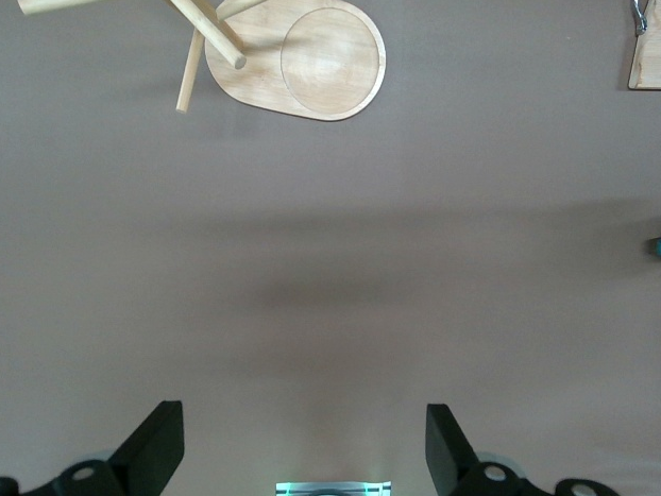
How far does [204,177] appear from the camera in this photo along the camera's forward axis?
1.787 feet

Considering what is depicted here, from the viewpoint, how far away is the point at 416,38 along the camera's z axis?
50.2 centimetres

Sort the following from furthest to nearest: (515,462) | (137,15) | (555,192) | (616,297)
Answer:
(515,462) > (616,297) > (555,192) > (137,15)

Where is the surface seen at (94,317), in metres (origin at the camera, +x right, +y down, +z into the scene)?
(-0.345, 0.101, 0.596)

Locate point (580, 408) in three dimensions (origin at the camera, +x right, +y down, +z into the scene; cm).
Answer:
(40.2, 25.8, 64.9)

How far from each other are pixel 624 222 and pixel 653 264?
83mm

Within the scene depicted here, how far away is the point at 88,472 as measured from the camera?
10.3cm

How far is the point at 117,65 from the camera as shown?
0.507 metres

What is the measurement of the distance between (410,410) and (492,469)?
586 millimetres

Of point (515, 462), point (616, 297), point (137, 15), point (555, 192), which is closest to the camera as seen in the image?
point (137, 15)

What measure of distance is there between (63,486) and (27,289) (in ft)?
1.999

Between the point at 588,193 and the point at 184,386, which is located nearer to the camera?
the point at 588,193

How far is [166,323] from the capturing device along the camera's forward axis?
0.601 metres

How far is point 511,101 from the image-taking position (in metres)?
0.523

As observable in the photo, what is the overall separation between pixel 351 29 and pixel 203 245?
0.335 metres

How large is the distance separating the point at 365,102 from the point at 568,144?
0.275 m

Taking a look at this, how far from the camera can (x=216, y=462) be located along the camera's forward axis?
671 millimetres

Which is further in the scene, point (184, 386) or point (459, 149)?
point (184, 386)

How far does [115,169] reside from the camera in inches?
21.27

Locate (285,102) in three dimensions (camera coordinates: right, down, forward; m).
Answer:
(-0.056, -0.181, 0.515)

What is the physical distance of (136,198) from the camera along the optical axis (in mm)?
551

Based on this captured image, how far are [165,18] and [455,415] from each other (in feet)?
2.264
